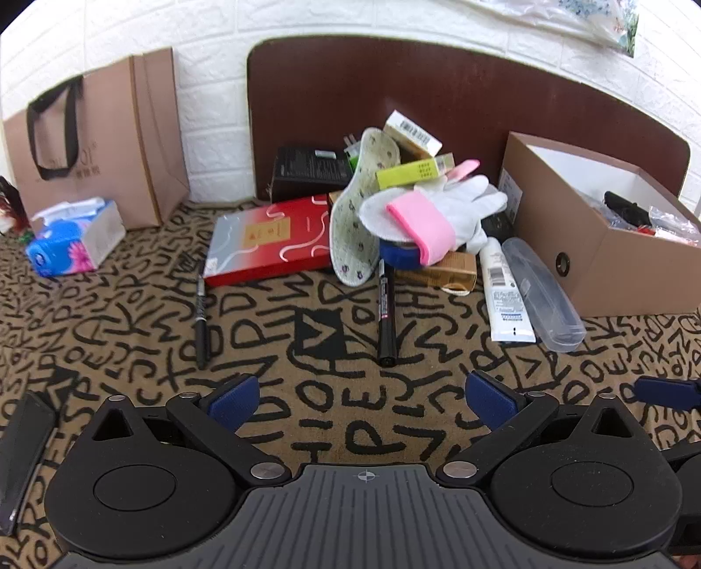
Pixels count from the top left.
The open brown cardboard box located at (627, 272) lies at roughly 25.3 cm from the camera.
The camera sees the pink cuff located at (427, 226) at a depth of 29.8 cm.
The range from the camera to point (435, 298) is 31.4 cm.
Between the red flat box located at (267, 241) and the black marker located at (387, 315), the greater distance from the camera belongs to the red flat box.
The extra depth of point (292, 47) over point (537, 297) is 5.1 cm.
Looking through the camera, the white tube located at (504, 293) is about 30.5 cm away.
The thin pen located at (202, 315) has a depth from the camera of 27.1 cm.
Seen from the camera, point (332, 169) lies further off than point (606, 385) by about 15.9 cm.
